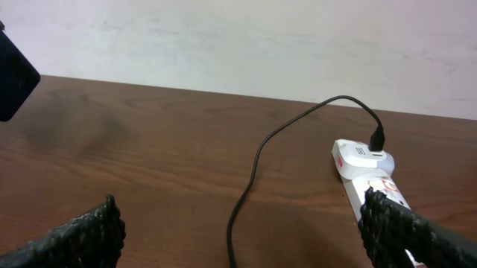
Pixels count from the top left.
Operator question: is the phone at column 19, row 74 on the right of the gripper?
no
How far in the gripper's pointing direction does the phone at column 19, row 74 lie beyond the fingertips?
roughly 20.6cm
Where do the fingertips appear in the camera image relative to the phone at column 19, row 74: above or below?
below
